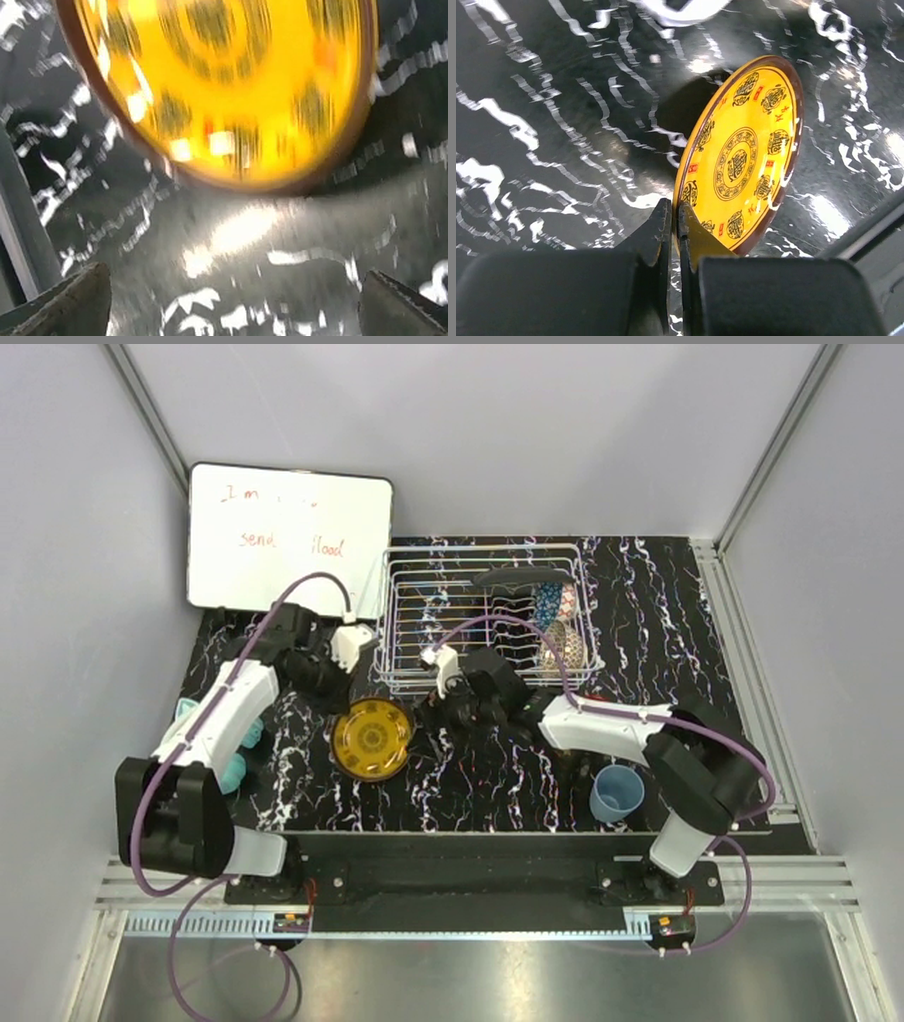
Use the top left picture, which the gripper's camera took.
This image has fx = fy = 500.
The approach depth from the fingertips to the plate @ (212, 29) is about 4.1 in.
